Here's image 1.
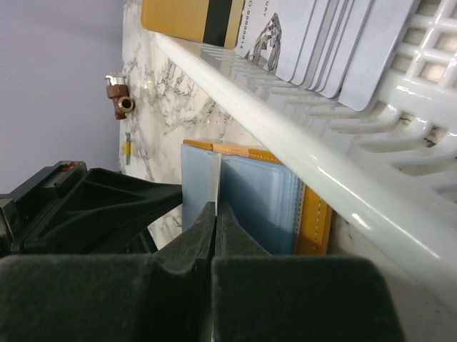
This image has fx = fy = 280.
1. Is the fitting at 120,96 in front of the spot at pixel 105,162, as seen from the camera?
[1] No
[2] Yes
2
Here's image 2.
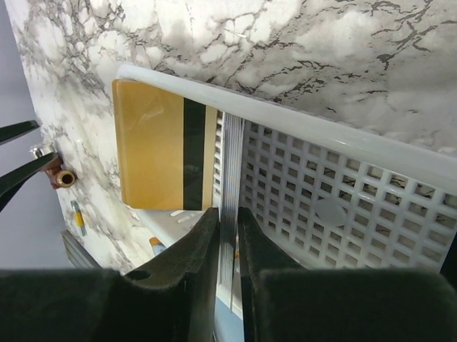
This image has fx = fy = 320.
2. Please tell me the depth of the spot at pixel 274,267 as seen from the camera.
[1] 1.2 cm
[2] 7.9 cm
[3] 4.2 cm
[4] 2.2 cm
2
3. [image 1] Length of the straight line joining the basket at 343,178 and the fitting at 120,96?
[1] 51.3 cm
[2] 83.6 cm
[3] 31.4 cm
1
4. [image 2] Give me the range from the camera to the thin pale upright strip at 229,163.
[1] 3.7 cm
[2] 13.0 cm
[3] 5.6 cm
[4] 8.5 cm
2
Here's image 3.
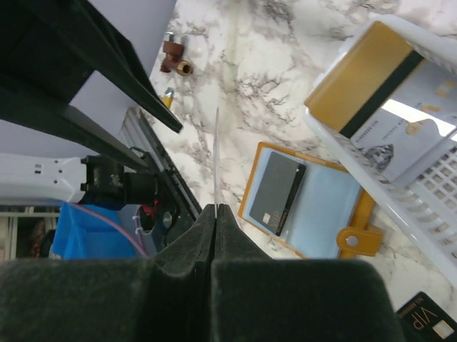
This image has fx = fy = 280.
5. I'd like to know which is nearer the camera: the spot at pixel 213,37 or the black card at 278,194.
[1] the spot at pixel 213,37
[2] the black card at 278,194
2
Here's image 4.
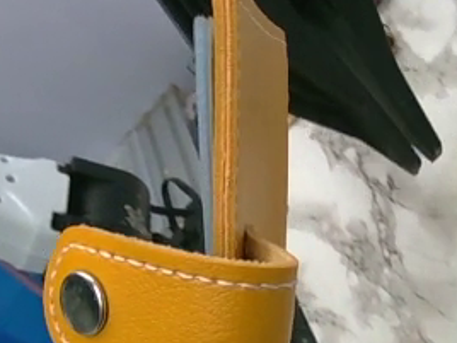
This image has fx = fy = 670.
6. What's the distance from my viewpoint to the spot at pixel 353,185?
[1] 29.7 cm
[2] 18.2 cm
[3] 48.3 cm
3
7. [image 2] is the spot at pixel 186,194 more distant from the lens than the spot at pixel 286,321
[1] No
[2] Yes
2
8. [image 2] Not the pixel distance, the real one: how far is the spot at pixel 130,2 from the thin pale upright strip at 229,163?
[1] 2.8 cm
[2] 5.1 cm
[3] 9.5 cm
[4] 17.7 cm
4
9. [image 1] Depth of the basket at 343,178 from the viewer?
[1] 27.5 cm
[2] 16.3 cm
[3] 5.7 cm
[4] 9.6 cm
3
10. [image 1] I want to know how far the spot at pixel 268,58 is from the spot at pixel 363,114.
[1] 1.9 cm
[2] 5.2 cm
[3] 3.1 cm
2
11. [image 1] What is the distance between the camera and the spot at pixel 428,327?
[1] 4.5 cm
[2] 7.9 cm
2
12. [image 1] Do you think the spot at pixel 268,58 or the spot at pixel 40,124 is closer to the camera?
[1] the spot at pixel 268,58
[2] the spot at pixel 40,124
1
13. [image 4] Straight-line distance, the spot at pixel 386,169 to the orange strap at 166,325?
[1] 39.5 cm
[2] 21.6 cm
1
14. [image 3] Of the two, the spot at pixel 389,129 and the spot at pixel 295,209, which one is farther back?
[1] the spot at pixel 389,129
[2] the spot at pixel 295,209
2
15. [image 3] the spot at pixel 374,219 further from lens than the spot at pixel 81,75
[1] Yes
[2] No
1
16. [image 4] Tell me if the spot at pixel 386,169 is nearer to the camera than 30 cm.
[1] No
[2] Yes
1
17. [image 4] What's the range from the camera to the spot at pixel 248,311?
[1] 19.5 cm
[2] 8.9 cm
2
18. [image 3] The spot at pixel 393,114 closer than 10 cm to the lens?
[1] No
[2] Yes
1
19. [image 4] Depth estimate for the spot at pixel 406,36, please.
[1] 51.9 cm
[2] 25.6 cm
1
